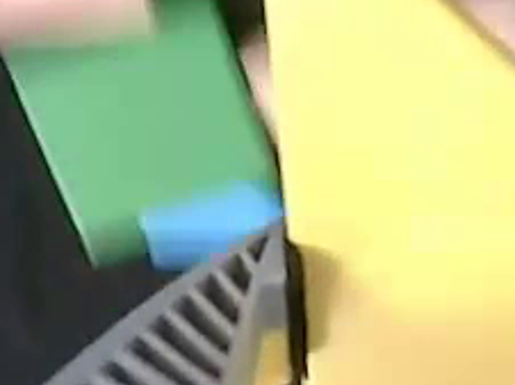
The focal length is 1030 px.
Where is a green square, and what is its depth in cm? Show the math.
Location: (144, 124)
Edges: (46, 161), (244, 85)
Span in the image = √((244 − 46)² + (161 − 85)²) = 212 px
Physical span ≈ 3.8 cm
Distance = focal length × physical span / span in the image = 1030 × 3.8 / 212 = 18.5 cm
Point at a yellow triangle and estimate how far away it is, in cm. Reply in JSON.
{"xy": [497, 272], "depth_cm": 11.6}
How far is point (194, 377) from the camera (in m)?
0.097
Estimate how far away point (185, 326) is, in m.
0.103
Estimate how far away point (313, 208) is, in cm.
11.9
